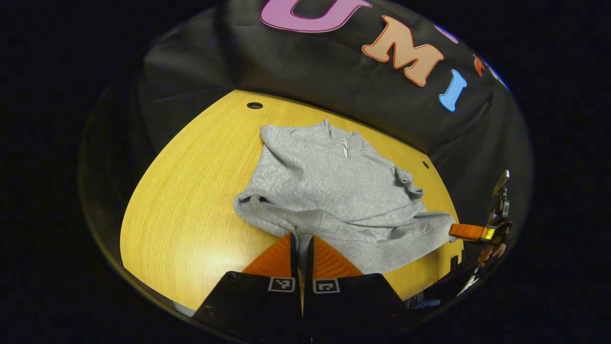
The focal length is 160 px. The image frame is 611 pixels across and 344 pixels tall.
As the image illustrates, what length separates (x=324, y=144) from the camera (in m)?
0.384

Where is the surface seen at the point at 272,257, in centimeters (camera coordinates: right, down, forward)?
(-2.4, 7.0, 9.6)

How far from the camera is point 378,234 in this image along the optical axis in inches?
9.22

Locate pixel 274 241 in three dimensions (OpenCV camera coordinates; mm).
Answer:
(-46, 115, 207)

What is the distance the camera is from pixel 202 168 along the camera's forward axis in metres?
0.245

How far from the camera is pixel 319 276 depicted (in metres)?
0.076

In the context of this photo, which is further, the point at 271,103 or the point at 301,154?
the point at 271,103

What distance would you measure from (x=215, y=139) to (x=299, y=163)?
0.213 metres

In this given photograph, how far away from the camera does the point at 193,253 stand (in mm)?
148

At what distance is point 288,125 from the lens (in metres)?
0.413

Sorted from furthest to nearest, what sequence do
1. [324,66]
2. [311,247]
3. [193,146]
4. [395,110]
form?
[395,110] > [324,66] > [193,146] > [311,247]

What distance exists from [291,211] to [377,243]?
16.2 centimetres

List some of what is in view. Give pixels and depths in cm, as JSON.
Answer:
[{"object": "grey sweatshirt", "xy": [329, 191], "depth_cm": 24.3}, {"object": "black cloth wall", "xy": [286, 67], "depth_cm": 35.5}, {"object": "yellow wood-grain counter", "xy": [191, 191], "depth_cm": 20.9}]

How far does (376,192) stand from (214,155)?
35.2 centimetres

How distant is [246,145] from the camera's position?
12.52 inches

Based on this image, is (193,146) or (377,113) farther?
(377,113)

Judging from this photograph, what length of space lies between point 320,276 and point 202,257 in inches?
7.28

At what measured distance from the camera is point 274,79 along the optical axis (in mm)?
397
